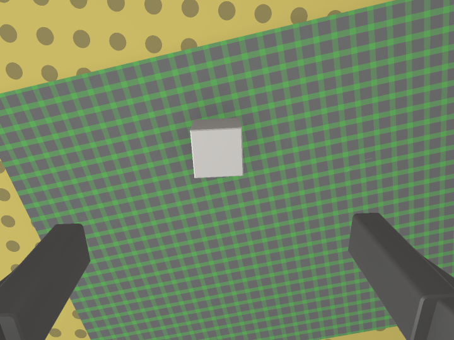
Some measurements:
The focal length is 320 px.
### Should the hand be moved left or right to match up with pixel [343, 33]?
right

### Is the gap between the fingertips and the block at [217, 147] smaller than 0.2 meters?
yes

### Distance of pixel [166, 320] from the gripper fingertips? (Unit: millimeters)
255 millimeters

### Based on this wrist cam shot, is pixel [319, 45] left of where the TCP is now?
no

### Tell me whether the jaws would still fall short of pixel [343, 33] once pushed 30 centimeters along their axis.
no

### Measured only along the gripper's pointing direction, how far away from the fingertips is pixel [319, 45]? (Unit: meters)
0.152 meters

